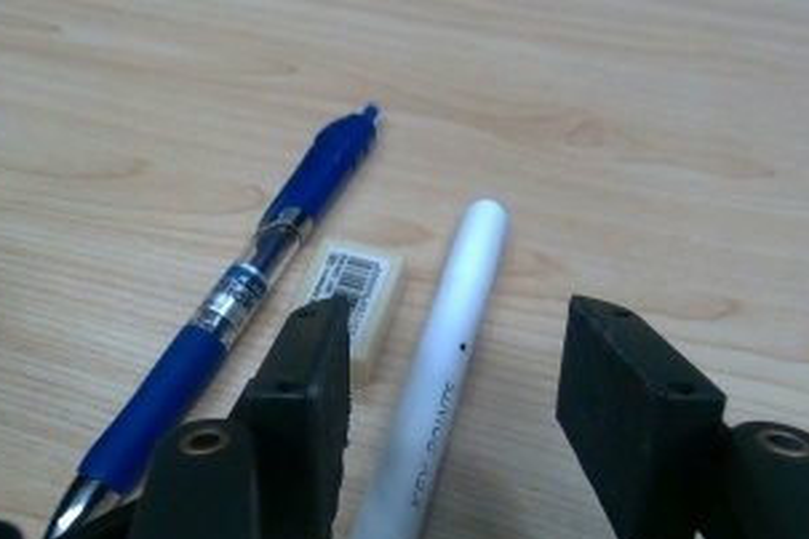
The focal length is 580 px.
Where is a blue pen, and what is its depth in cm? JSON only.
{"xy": [116, 460], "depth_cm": 11.7}
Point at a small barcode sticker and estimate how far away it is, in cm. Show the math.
Location: (356, 273)
Endpoints: (319, 279), (375, 303)
Size in the image = √((375 - 319)² + (303 - 279)²) = 61 px
True size ≈ 1.5 cm
Distance = focal length · true size / size in the image = 580 · 1.5 / 61 = 14.3 cm
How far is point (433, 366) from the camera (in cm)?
12.8
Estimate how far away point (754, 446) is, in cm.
6.6
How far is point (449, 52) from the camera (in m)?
0.22
